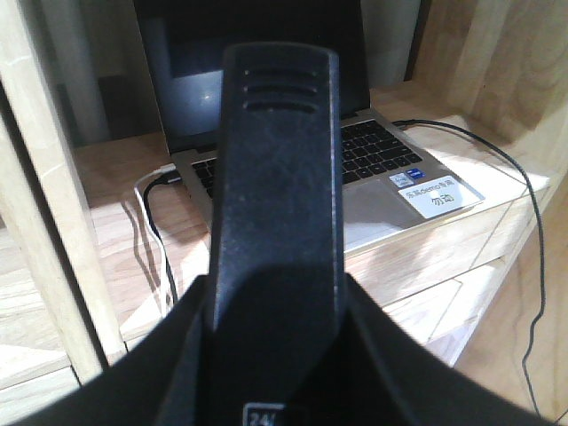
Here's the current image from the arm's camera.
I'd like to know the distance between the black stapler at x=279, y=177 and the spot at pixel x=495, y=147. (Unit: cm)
58.3cm
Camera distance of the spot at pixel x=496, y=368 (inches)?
It's 33.9in away.
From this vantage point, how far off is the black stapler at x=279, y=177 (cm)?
I'd say 10.5cm.
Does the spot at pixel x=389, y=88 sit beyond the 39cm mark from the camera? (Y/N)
Y.
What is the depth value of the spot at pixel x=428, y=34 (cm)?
Approximately 73.0cm.
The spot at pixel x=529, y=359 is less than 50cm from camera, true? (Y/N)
N.
